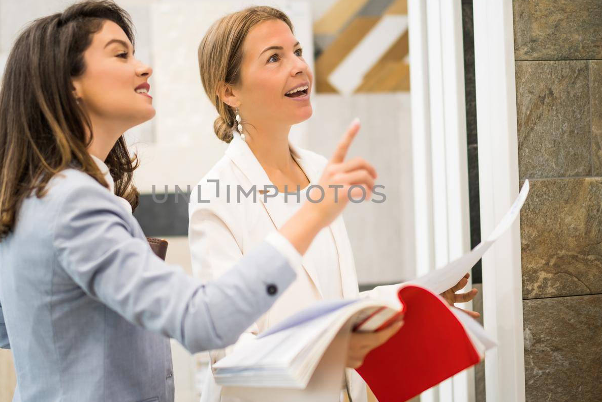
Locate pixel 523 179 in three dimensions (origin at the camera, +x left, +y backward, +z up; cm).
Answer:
(-53, -141, 5)

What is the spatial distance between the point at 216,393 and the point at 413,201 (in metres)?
2.01

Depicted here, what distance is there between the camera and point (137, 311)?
0.78m

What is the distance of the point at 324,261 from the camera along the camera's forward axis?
4.23 ft

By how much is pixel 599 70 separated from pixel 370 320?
98 cm

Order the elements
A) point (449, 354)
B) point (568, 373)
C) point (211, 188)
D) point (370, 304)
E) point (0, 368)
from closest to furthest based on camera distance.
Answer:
point (370, 304)
point (449, 354)
point (211, 188)
point (568, 373)
point (0, 368)

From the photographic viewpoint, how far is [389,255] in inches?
118

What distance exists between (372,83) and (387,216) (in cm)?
70

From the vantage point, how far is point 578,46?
143 cm

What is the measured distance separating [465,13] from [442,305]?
3.18 ft

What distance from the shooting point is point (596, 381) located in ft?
4.76

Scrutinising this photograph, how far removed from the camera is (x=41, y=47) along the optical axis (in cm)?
99

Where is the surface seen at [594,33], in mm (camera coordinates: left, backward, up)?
(-706, -1433, 404)

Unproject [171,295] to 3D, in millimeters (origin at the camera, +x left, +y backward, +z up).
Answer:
(177, -782, -129)

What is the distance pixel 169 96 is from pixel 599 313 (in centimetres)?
211

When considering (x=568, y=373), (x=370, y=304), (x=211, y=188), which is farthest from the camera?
(x=568, y=373)

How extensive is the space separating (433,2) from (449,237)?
669 millimetres

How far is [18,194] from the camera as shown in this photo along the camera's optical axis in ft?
3.02

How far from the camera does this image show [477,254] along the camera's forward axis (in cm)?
103

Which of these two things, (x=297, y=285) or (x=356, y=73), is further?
(x=356, y=73)

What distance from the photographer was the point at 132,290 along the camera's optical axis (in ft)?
2.57

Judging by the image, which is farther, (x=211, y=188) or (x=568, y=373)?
(x=568, y=373)

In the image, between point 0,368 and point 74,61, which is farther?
point 0,368
